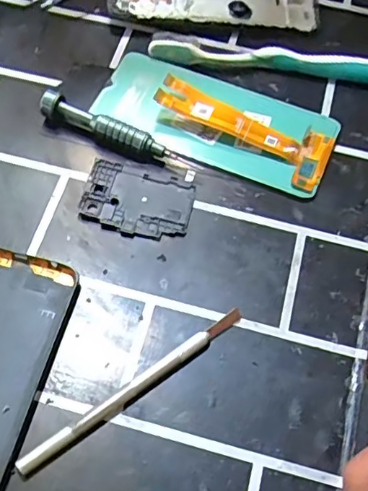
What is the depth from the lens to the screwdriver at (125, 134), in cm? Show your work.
Edges: (40, 98), (189, 169)
Physical size across the line of sight ~ 10.4 cm
Size in pixels = sqrt((189 - 40)**2 + (169 - 98)**2) = 165 px
Focal length ~ 540 px
Depth = focal length * physical size / size in pixels = 540 * 10.4 / 165 = 34.0 cm
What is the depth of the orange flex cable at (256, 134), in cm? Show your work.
Edges: (153, 97), (327, 165)
Physical size across the line of sight ~ 12.1 cm
Size in pixels = sqrt((327 - 153)**2 + (165 - 97)**2) = 187 px
Depth = focal length * physical size / size in pixels = 540 * 12.1 / 187 = 34.9 cm
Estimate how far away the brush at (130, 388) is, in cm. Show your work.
Edges: (17, 474), (240, 314)
Physical size across the line of sight ~ 14.2 cm
Size in pixels = sqrt((240 - 17)**2 + (474 - 314)**2) = 274 px
Depth = focal length * physical size / size in pixels = 540 * 14.2 / 274 = 28.0 cm
